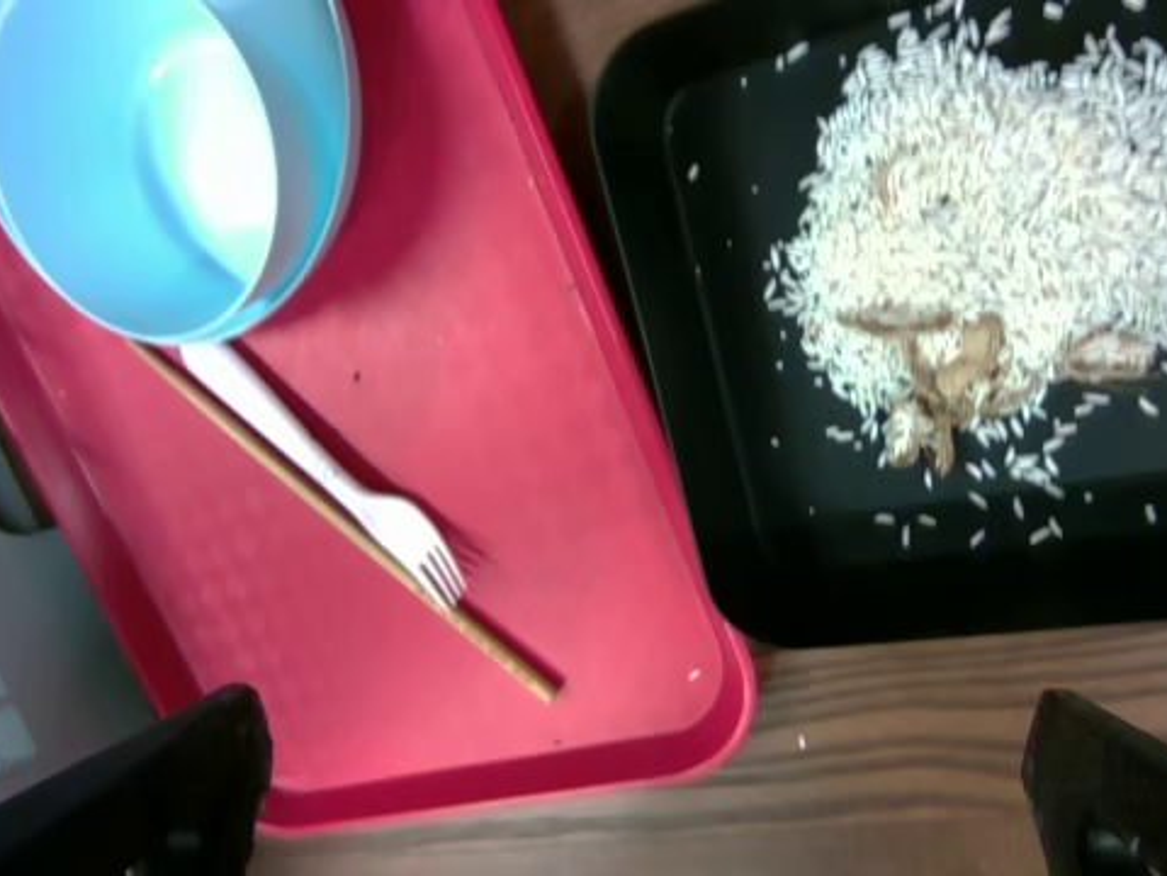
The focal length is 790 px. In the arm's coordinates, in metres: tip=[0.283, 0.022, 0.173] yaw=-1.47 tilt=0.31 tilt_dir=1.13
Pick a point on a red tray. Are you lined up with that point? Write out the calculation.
Red tray: at (446, 354)
Where the gripper would land: (795, 402)
Error right in the image ≈ -0.131 m
Error up in the image ≈ 0.009 m
Image right, in the arm's axes = (cos(yaw), sin(yaw)) = (cos(-1.47), sin(-1.47)) = (0.101, -0.995)
Image up, in the arm's axes = (-sin(yaw), cos(yaw)) = (0.995, 0.101)
Move = error right × image right + error up × image up = -0.131 × (0.101, -0.995) + 0.009 × (0.995, 0.101) = (-0.004, 0.131) m
Target = tip + move = (0.283, 0.022) + (-0.004, 0.131) = (0.279, 0.153) m
Distance to move = √((-0.004)² + 0.131²) = 0.131 m
Lined up (within 0.02 m)? 0.131 ≥ 0.02, so no
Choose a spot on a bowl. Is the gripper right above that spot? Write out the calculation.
Bowl: at (164, 144)
Where the gripper would land: (795, 402)
Error right in the image ≈ -0.246 m
Error up in the image ≈ 0.087 m
Image right, in the arm's axes = (cos(yaw), sin(yaw)) = (cos(-1.47), sin(-1.47)) = (0.101, -0.995)
Image up, in the arm's axes = (-sin(yaw), cos(yaw)) = (0.995, 0.101)
Move = error right × image right + error up × image up = -0.246 × (0.101, -0.995) + 0.087 × (0.995, 0.101) = (0.062, 0.254) m
Target = tip + move = (0.283, 0.022) + (0.062, 0.254) = (0.345, 0.276) m
Distance to move = √(0.062² + 0.254²) = 0.261 m
Lined up (within 0.02 m)? 0.261 ≥ 0.02, so no
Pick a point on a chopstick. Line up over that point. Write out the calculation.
Chopstick: at (220, 414)
Where the gripper would land: (795, 402)
Error right in the image ≈ -0.238 m
Error up in the image ≈ -0.021 m
Image right, in the arm's axes = (cos(yaw), sin(yaw)) = (cos(-1.47), sin(-1.47)) = (0.101, -0.995)
Image up, in the arm's axes = (-sin(yaw), cos(yaw)) = (0.995, 0.101)
Move = error right × image right + error up × image up = -0.238 × (0.101, -0.995) + (-0.021) × (0.995, 0.101) = (-0.045, 0.235) m
Target = tip + move = (0.283, 0.022) + (-0.045, 0.235) = (0.238, 0.257) m
Distance to move = √((-0.045)² + 0.235²) = 0.239 m
Lined up before moving (within 0.02 m)? 0.239 ≥ 0.02, so no
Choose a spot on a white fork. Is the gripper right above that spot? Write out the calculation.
White fork: at (387, 514)
Where the gripper would land: (795, 402)
Error right in the image ≈ -0.159 m
Error up in the image ≈ -0.056 m
Image right, in the arm's axes = (cos(yaw), sin(yaw)) = (cos(-1.47), sin(-1.47)) = (0.101, -0.995)
Image up, in the arm's axes = (-sin(yaw), cos(yaw)) = (0.995, 0.101)
Move = error right × image right + error up × image up = -0.159 × (0.101, -0.995) + (-0.056) × (0.995, 0.101) = (-0.072, 0.153) m
Target = tip + move = (0.283, 0.022) + (-0.072, 0.153) = (0.211, 0.175) m
Distance to move = √((-0.072)² + 0.153²) = 0.169 m
Lined up (within 0.02 m)? 0.169 ≥ 0.02, so no
